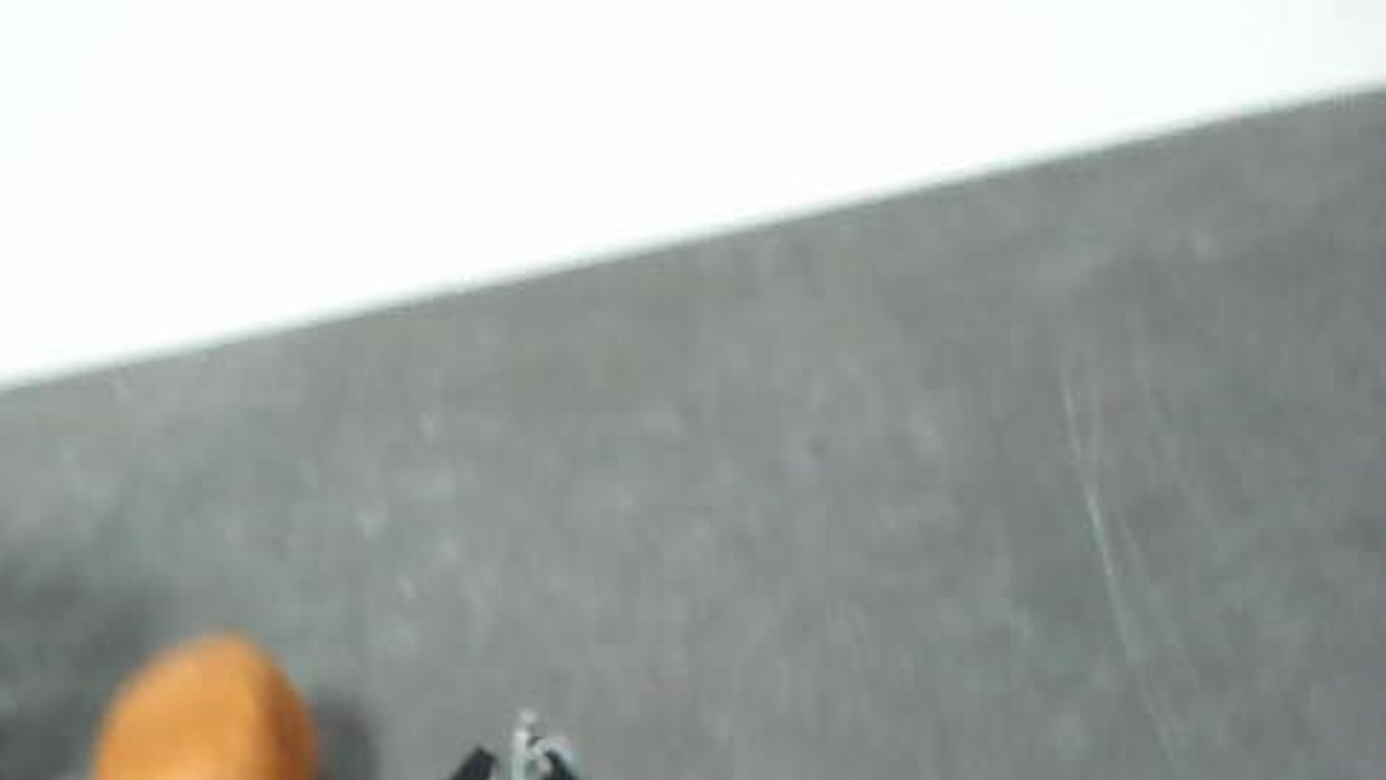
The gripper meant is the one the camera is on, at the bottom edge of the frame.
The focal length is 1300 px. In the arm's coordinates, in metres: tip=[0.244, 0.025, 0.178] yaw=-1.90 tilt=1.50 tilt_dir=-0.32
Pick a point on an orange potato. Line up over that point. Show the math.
Orange potato: at (203, 767)
Going straight down, the gripper lands: below the image
Offset right in the image ~ -0.110 m
Offset up in the image ~ 0.176 m
Image right, in the arm's axes = (cos(yaw), sin(yaw)) = (cos(-1.90), sin(-1.90)) = (-0.323, -0.946)
Image up, in the arm's axes = (-sin(yaw), cos(yaw)) = (0.946, -0.323)
Move = offset right * image right + offset up * image up = -0.110 * (-0.323, -0.946) + 0.176 * (0.946, -0.323) = (0.202, 0.047) m
New position = tip + move = (0.244, 0.025) + (0.202, 0.047) = (0.446, 0.072) m
Length of the move = sqrt(0.202**2 + 0.047**2) = 0.207 m
Already lined up (within 0.02 m)? 0.207 >= 0.02, so no
